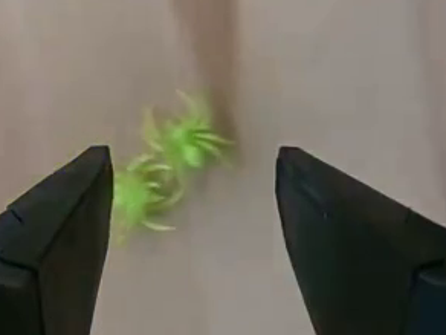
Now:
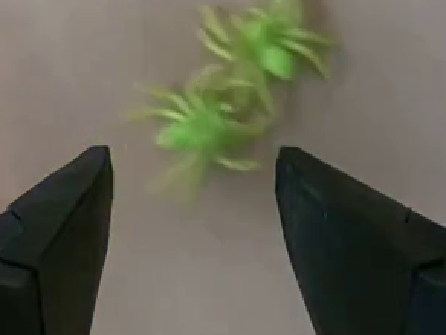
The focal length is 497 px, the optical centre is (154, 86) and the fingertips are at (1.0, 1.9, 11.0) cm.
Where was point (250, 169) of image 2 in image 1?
[167, 232]
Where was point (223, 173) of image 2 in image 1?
[147, 233]
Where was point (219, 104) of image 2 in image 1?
[148, 182]
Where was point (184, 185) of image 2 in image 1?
[117, 242]
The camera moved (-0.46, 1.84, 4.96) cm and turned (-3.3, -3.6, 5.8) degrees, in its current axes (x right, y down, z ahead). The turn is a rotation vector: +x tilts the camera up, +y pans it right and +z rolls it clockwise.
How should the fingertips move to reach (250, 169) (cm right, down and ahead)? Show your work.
Match in image 1: (167, 232)
Lens distortion: small
Corrected for the turn = (167, 232) rotated by (3.3, 3.6, -5.8) degrees = (211, 198)
Shift in x = 211 - 250 = -39 px
Pixels from centre = 211 - 154 = 57 px
Depth = (focal length · move right - pixels from centre · move ahead) / shift = (497 · (-0.46) - 57 · 4.96) / (-39) = (-228.62 - 282.72) / (-39) = -511.34 / (-39) = 13.1 cm
Right of the camera = (x - centre x) · depth / focal length = (250 - 154) · 13.1 / 497 = 2.5 cm
Down from the camera = (y - centre y) · depth / focal length = (169 - 86) · 13.1 / 497 = 2.2 cm
From the fingertips = (right, down, depth) - fingertips = (2.5, 2.2, 13.1) - (1.0, 1.9, 11.0) = (1.5, 0.3, 2.1) cm
Between the fingers? no
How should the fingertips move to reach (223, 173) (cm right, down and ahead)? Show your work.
Match in image 1: (147, 233)
Lens distortion: small
Corrected for the turn = (147, 233) rotated by (3.3, 3.6, -5.8) degrees = (191, 201)
Shift in x = 191 - 223 = -32 px
Pixels from centre = 191 - 154 = 37 px
Depth = (focal length · move right - pixels from centre · move ahead) / shift = (497 · (-0.46) - 37 · 4.96) / (-32) = (-228.62 - 183.52) / (-32) = -412.14 / (-32) = 12.9 cm
Right of the camera = (x - centre x) · depth / focal length = (223 - 154) · 12.9 / 497 = 1.8 cm
Down from the camera = (y - centre y) · depth / focal length = (173 - 86) · 12.9 / 497 = 2.3 cm
From the fingertips = (right, down, depth) - fingertips = (1.8, 2.3, 12.9) - (1.0, 1.9, 11.0) = (0.8, 0.4, 1.9) cm
Between the fingers? no
